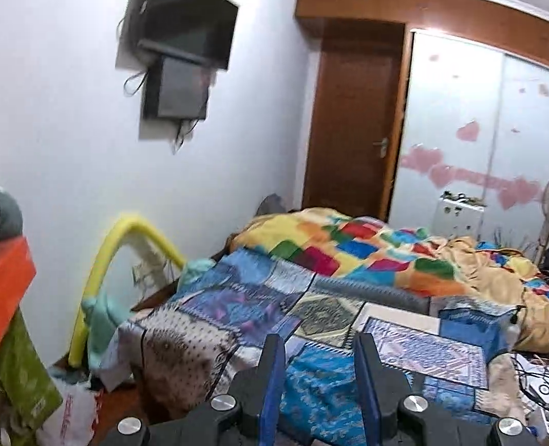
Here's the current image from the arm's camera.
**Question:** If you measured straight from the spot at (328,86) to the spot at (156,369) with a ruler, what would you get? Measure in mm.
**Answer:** about 3110 mm

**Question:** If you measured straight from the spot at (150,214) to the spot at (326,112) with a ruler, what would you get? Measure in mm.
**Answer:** about 2288 mm

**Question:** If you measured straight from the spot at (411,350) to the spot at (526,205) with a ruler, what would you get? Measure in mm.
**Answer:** about 2296 mm

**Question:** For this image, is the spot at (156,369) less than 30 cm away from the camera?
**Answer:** no

